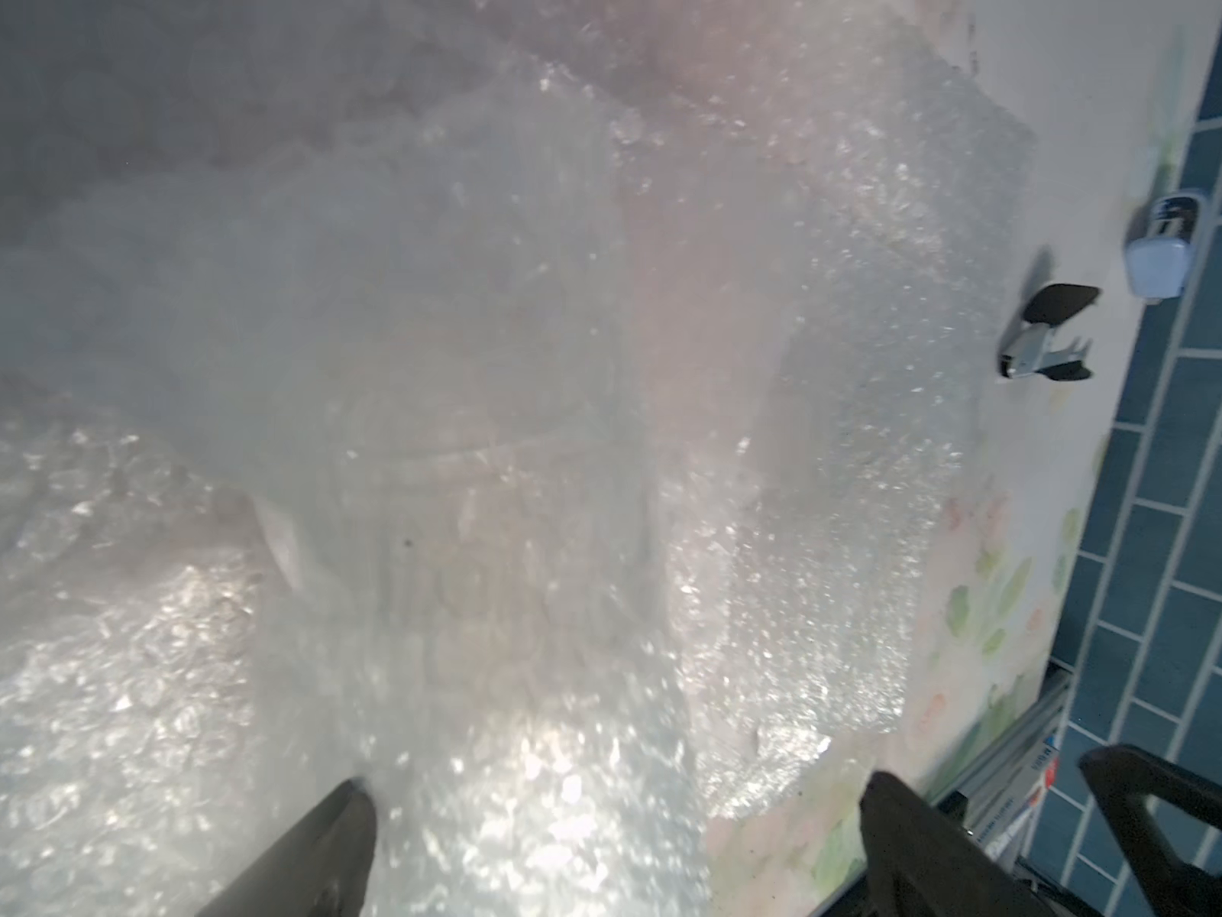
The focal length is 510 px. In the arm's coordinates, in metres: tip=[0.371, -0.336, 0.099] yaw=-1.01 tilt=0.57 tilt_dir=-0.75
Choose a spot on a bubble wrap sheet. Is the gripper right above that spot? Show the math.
Bubble wrap sheet: at (550, 313)
Where the gripper would land: (486, 582)
Error right in the picture ≈ 0.024 m
Error up in the picture ≈ 0.074 m
Picture right, in the arm's axes = (cos(yaw), sin(yaw)) = (cos(-1.01), sin(-1.01)) = (0.532, -0.847)
Picture up, in the arm's axes = (-sin(yaw), cos(yaw)) = (0.847, 0.532)
Move = error right × picture right + error up × picture up = 0.024 × (0.532, -0.847) + 0.074 × (0.847, 0.532) = (0.075, 0.019) m
Target = tip + move = (0.371, -0.336) + (0.075, 0.019) = (0.446, -0.317) m
Distance to move = √(0.075² + 0.019²) = 0.077 m
Lined up (within 0.02 m)? 0.077 ≥ 0.02, so no
